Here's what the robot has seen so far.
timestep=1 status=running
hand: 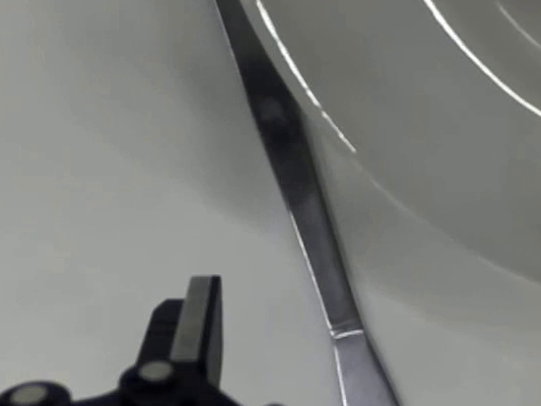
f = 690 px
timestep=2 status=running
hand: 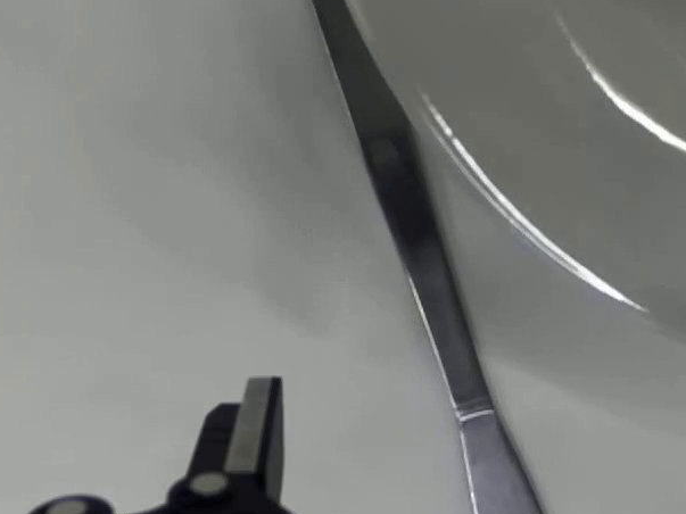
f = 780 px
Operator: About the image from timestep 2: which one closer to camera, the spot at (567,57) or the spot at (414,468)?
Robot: The spot at (567,57) is closer to the camera.
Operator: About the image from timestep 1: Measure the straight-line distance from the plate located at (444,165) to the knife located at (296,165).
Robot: About 38 millimetres apart.
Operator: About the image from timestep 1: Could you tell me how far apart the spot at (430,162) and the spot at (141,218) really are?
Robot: Best guess: 72 millimetres.
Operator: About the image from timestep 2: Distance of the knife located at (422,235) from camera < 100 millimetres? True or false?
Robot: false
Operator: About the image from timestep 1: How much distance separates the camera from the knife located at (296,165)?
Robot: The depth is 174 millimetres.
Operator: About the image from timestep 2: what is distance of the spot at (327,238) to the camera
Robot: 170 millimetres from the camera.
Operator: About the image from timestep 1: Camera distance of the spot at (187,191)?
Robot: Somewhere near 174 millimetres.
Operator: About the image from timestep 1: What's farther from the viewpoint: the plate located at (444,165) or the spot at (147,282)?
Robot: That would be the spot at (147,282).
